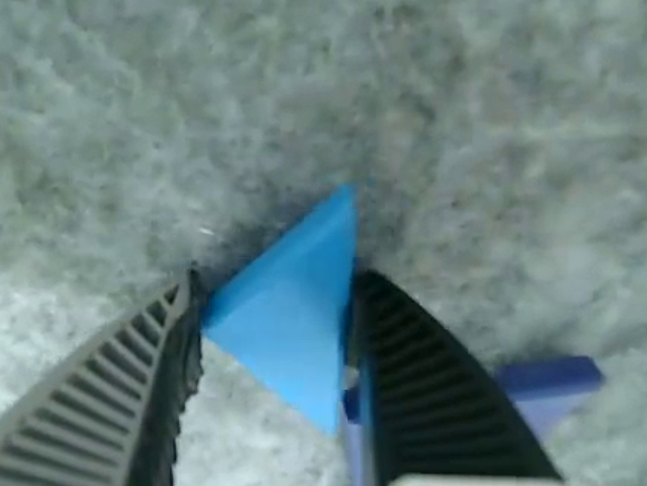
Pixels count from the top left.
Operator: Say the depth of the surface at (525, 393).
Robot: I'd estimate 0.13 m.
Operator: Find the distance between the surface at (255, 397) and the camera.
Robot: Approximately 0.13 m.
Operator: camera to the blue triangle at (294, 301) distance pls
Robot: Maybe 0.11 m.
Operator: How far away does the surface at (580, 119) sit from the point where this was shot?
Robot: I'd say 0.11 m.
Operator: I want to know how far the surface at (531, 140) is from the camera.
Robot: Depth: 0.11 m.
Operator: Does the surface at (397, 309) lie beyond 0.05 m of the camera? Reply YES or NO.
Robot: YES.
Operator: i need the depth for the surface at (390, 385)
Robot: 0.10 m, roughly.
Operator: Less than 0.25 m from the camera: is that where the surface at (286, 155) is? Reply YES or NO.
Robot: YES.
